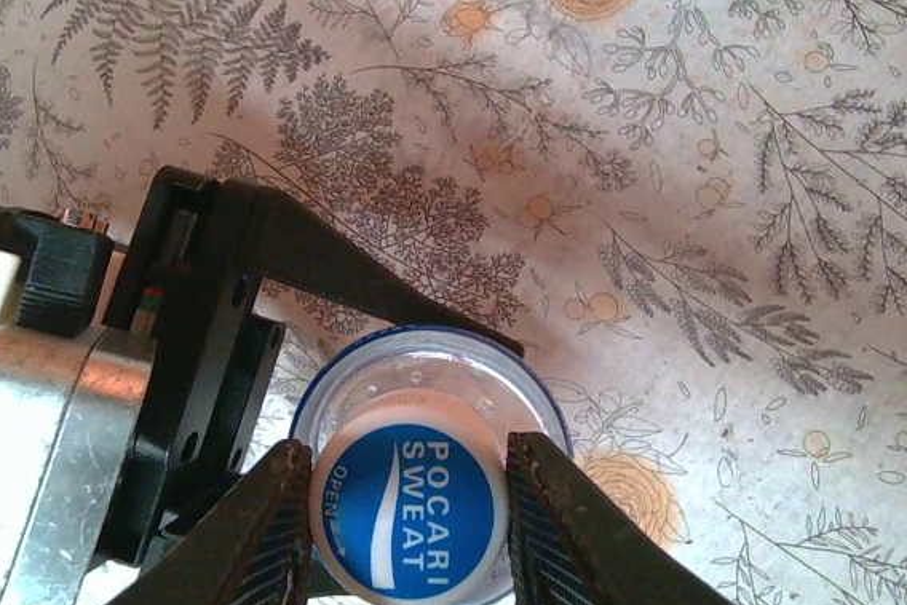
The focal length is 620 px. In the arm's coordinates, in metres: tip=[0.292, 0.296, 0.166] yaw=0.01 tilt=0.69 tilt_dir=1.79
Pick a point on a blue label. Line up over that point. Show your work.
Blue label: pixel (407, 505)
Spot straight below the gripper: (411, 467)
Error right in the image ≈ 0.001 m
Error up in the image ≈ -0.004 m
Image right, in the arm's axes = (cos(yaw), sin(yaw)) = (cos(0.01), sin(0.01)) = (1.000, 0.010)
Image up, in the arm's axes = (-sin(yaw), cos(yaw)) = (-0.010, 1.000)
Move = error right · image right + error up · image up = 0.001 · (1.000, 0.010) + (-0.004) · (-0.010, 1.000) = (0.001, -0.004) m
New position = tip + move = (0.292, 0.296) + (0.001, -0.004) = (0.293, 0.292) m
Length of the move = √(0.001² + (-0.004)²) = 0.004 m
Lined up to begin with (within 0.02 m)? 0.004 < 0.02, so yes
